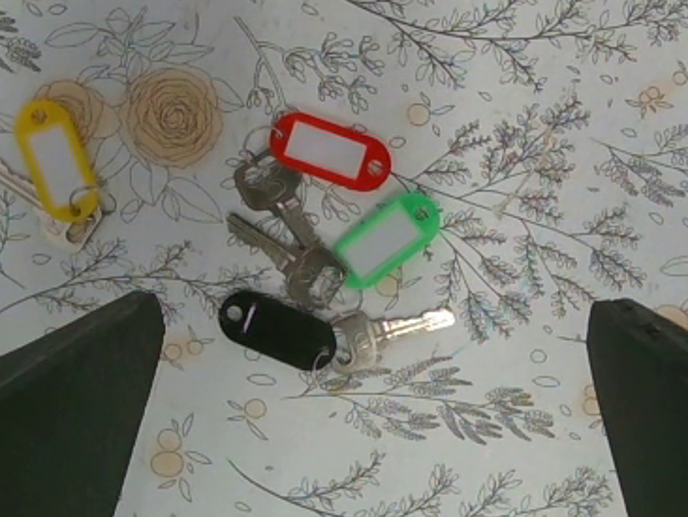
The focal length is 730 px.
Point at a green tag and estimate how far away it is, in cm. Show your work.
Pixel: (386, 237)
Edges: (345, 267), (434, 203)
Size in the image = √((434 − 345)² + (267 − 203)²) = 110 px
Real size ≈ 4.3 cm
Depth = focal length × real size ÷ size in the image = 730 × 4.3 ÷ 110 = 28.5 cm
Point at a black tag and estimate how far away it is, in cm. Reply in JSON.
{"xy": [277, 326], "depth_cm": 28.9}
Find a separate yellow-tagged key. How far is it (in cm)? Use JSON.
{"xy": [57, 160], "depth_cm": 28.0}
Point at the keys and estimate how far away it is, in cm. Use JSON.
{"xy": [316, 273], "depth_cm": 29.3}
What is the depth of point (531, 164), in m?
0.296
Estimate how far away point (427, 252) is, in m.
0.296
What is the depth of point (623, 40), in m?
0.294
